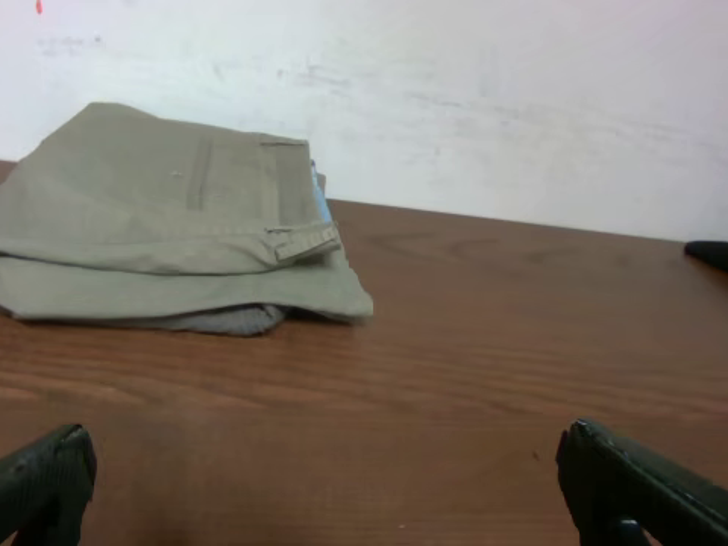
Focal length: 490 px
Query: What's the distance to the surface at (608, 487) from the camera position?
Result: 8.2 cm
Query: Given the surface at (199, 150) and the surface at (704, 431), return the one closer to the camera.
Result: the surface at (704, 431)
Query: Which of the surface at (59, 423) and the surface at (37, 247) is at the front, depth-wise?
Result: the surface at (59, 423)
Query: If I'm looking through this camera, how far away is the surface at (627, 267)?
Result: 64.2 cm
Query: camera to the surface at (407, 329) distance pls
Result: 42.5 cm
Query: Straight-line distance, the surface at (37, 247) to the surface at (627, 267)?
Result: 64.1 cm
